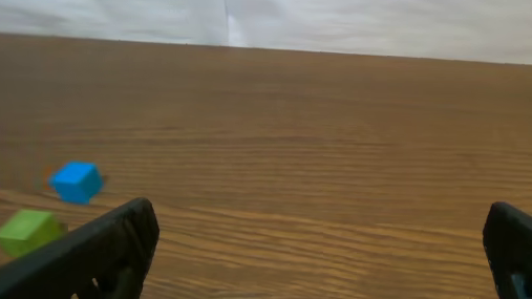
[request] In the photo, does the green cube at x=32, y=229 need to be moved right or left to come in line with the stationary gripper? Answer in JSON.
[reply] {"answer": "right"}
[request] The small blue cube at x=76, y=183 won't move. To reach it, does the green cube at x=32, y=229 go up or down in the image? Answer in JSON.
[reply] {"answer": "up"}
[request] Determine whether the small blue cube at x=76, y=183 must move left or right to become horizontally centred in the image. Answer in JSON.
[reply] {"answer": "right"}
